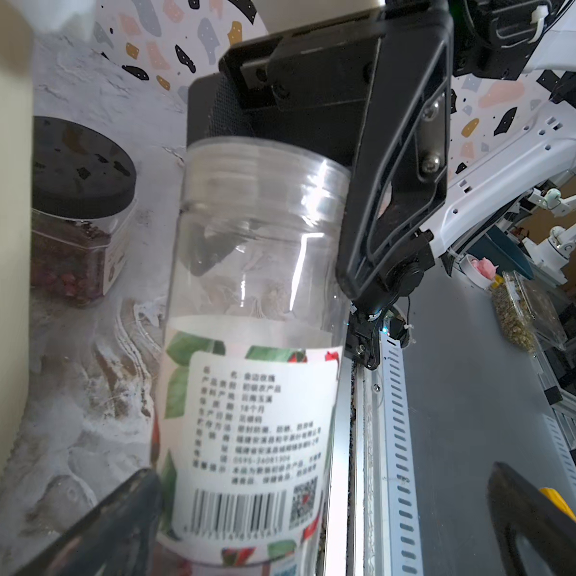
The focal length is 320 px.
* **TCP correction for the jar at (82, 169):** left: 6.8 inches and up: 2.4 inches
* **the jar at (82, 169) forward offset from the jaw tips along the tool axis:** 7.2 inches
